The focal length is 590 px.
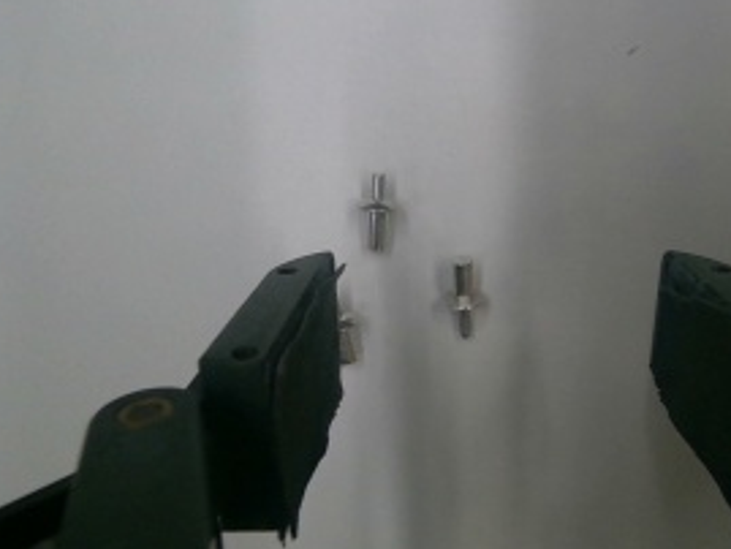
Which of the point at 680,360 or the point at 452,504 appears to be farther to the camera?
the point at 452,504

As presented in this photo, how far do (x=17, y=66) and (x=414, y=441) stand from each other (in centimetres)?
12.2

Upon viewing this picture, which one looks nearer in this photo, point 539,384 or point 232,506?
point 232,506

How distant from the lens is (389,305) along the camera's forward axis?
0.137 meters

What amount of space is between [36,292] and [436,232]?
92 millimetres

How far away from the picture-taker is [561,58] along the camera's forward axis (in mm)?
127

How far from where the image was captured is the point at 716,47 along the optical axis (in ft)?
0.405

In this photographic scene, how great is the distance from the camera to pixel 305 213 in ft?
0.448

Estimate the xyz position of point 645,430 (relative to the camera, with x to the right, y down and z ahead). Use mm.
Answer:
(67, 38, 135)

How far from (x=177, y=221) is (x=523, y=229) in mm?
78

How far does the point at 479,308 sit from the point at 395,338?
21 mm

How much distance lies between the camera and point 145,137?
0.138m

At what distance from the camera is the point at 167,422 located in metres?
0.067

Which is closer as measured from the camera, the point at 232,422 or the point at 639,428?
the point at 232,422

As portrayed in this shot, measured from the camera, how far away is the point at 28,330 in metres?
0.146

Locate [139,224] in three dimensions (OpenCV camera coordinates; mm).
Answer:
(-50, -11, 140)

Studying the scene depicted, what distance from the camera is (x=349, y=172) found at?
13.5 centimetres

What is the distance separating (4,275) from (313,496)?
0.087 meters

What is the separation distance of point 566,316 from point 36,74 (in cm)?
13.1

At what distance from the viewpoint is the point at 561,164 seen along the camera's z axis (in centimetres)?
13.0

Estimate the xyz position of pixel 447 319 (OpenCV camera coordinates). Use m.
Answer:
(0.019, 0.010, 0.137)
